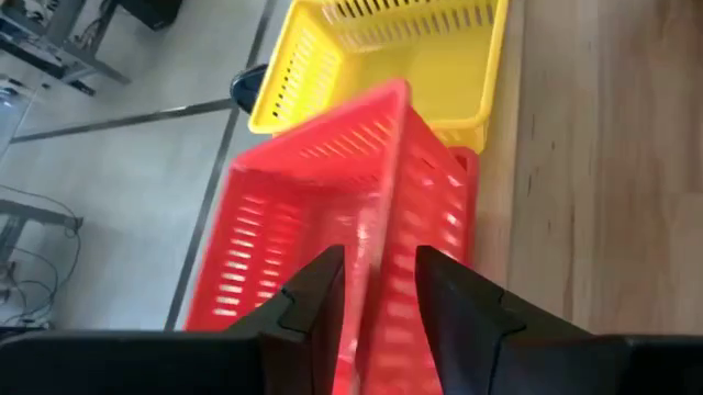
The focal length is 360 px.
**Question:** Within the camera frame, is the yellow basket at [355, 43] situated up or down from the red basket at [355, 182]?
**Answer:** up

**Question:** The red basket at [355, 182] stays put; to reach it, must the yellow basket at [355, 43] move farther from the camera or closer to it?
**Answer:** closer

